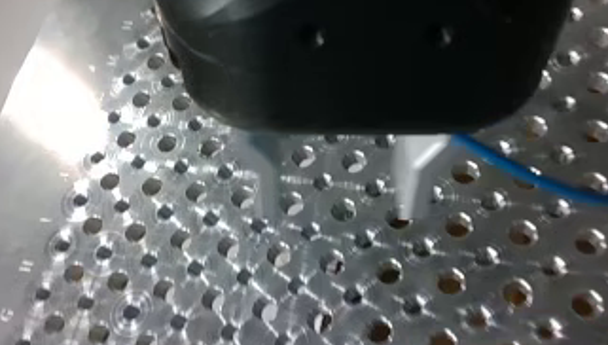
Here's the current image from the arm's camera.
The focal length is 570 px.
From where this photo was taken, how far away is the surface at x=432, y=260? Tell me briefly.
Looks like 7.8 inches.

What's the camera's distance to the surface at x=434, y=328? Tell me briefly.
7.4 inches or so.

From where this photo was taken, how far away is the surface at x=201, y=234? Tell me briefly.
The depth is 8.7 inches.

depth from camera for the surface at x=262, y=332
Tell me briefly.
I'd say 7.8 inches.

